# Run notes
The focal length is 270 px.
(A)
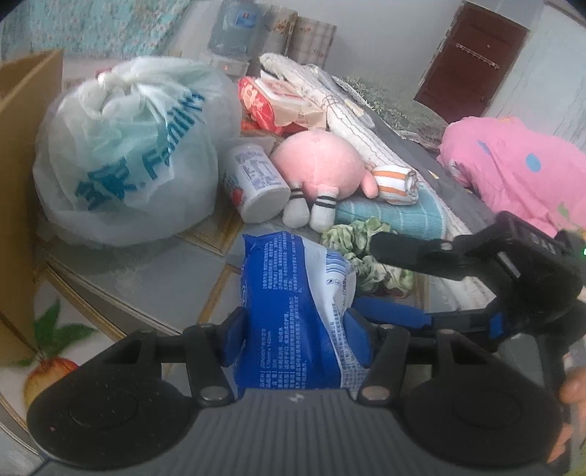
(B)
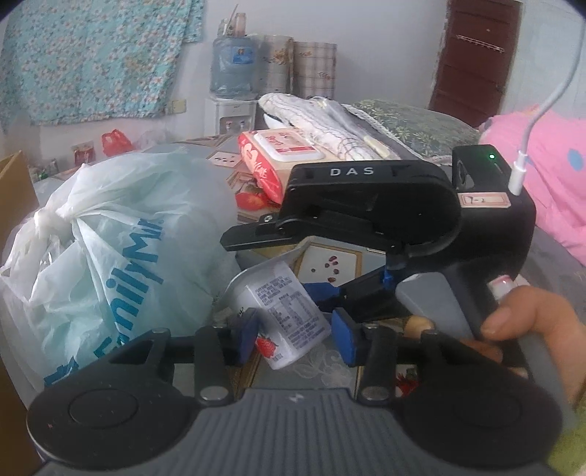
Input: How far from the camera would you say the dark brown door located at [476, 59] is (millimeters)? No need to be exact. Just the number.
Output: 1592
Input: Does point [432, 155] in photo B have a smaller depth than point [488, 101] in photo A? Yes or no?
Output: yes
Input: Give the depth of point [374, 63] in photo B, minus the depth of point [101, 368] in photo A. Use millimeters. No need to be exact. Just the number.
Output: 1641
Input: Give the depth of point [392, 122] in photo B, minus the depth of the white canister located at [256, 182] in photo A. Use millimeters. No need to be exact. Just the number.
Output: 308
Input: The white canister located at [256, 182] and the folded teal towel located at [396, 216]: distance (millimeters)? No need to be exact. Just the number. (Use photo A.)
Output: 151
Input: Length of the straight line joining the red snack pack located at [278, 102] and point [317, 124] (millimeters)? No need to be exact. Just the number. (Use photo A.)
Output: 79
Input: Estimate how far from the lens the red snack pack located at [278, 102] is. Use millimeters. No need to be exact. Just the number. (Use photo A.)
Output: 384
